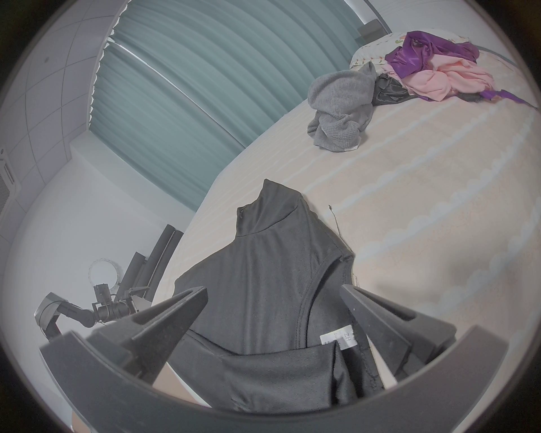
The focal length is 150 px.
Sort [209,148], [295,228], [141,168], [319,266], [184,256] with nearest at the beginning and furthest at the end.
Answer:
[319,266] → [295,228] → [184,256] → [209,148] → [141,168]

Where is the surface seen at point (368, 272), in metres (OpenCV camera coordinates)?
(0.098, 0.057, 0.123)

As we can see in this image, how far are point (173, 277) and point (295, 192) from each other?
0.681 meters

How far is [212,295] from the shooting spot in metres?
0.277

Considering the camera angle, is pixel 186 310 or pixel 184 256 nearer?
pixel 186 310

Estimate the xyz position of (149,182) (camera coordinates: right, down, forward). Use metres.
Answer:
(-2.032, -0.556, 1.981)

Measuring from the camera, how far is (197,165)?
1778 mm

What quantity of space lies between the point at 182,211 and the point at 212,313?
8.511ft

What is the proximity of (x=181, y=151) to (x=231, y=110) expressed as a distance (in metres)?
0.895

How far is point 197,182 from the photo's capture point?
2.007m

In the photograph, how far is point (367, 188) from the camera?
174 millimetres

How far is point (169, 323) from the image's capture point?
0.050 meters

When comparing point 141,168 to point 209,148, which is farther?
point 141,168

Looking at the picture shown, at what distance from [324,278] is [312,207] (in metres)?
0.119

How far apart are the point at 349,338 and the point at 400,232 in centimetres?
11.4

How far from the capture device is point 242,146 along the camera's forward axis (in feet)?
5.009

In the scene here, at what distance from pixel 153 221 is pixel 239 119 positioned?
6.492ft

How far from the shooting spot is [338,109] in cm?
22.1

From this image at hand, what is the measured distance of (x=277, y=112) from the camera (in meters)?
1.226

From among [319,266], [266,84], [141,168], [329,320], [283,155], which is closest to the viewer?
[329,320]

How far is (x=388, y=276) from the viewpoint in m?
0.107

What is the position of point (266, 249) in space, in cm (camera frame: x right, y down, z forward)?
(-0.5, 5.6, 24.1)

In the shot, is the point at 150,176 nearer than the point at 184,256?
No
